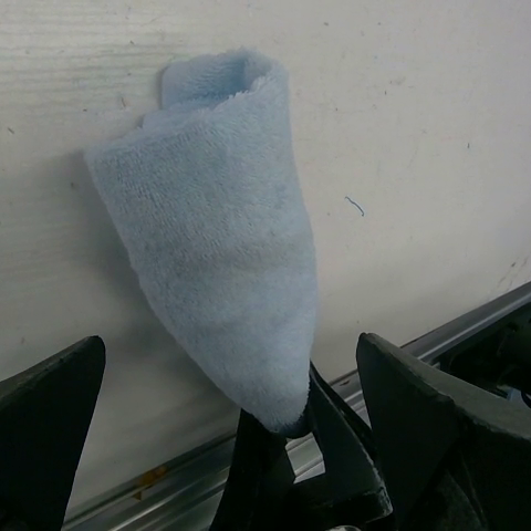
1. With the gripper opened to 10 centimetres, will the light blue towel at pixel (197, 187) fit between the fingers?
Yes.
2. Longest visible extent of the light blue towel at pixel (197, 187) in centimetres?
I make the light blue towel at pixel (197, 187) about 16.3 centimetres.
